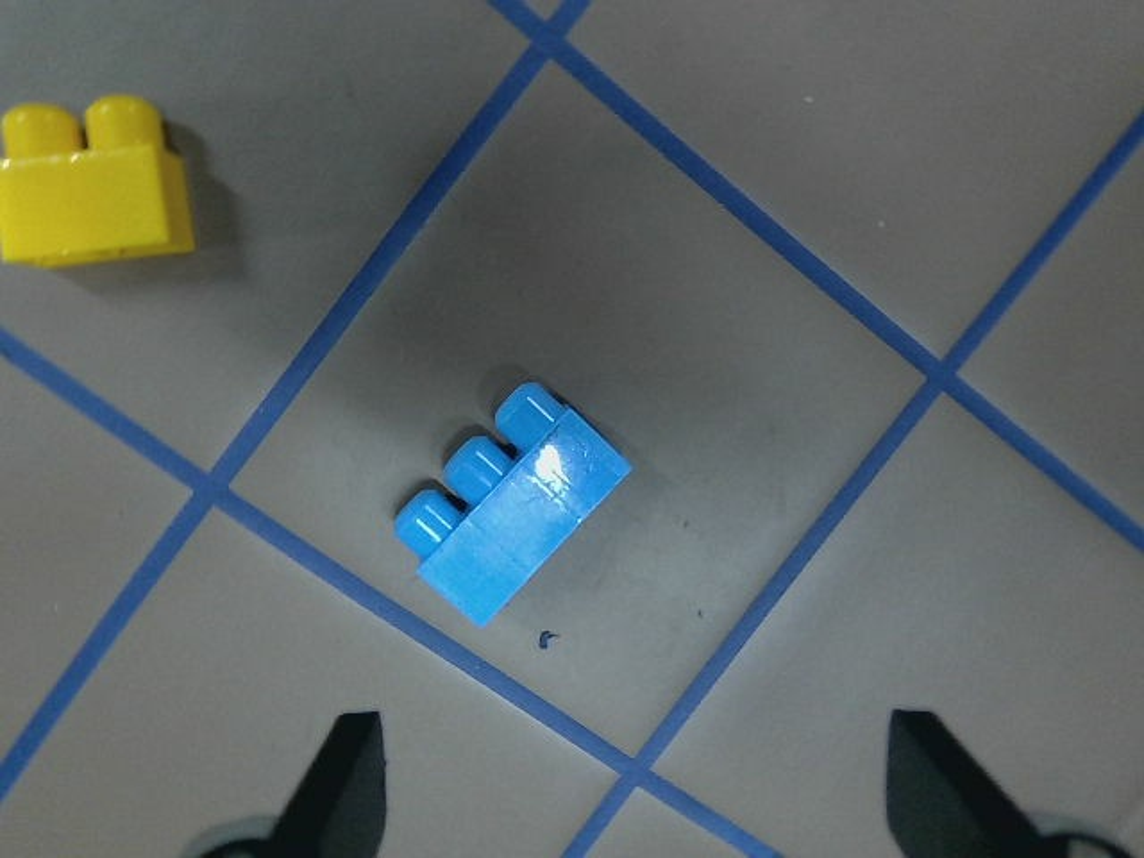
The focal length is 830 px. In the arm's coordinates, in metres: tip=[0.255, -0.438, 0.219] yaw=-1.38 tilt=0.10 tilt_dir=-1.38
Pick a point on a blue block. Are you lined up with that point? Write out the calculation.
Blue block: at (487, 540)
Going straight down, the gripper lands at: (563, 517)
Error right in the image ≈ -0.032 m
Error up in the image ≈ -0.009 m
Image right, in the arm's axes = (cos(yaw), sin(yaw)) = (cos(-1.38), sin(-1.38)) = (0.190, -0.982)
Image up, in the arm's axes = (-sin(yaw), cos(yaw)) = (0.982, 0.190)
Move = error right * image right + error up * image up = -0.032 * (0.190, -0.982) + (-0.009) * (0.982, 0.190) = (-0.015, 0.030) m
New position = tip + move = (0.255, -0.438) + (-0.015, 0.030) = (0.240, -0.408) m
Distance to move = sqrt((-0.015)^2 + 0.030^2) = 0.034 m
Lined up (within 0.02 m)? 0.034 >= 0.02, so no
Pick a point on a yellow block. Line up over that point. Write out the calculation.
Yellow block: at (104, 201)
Going straight down, the gripper lands at: (563, 517)
Error right in the image ≈ -0.173 m
Error up in the image ≈ 0.131 m
Image right, in the arm's axes = (cos(yaw), sin(yaw)) = (cos(-1.38), sin(-1.38)) = (0.190, -0.982)
Image up, in the arm's axes = (-sin(yaw), cos(yaw)) = (0.982, 0.190)
Move = error right * image right + error up * image up = -0.173 * (0.190, -0.982) + 0.131 * (0.982, 0.190) = (0.096, 0.195) m
New position = tip + move = (0.255, -0.438) + (0.096, 0.195) = (0.351, -0.243) m
Distance to move = sqrt(0.096^2 + 0.195^2) = 0.217 m
Lined up already (within 0.02 m)? 0.217 >= 0.02, so no
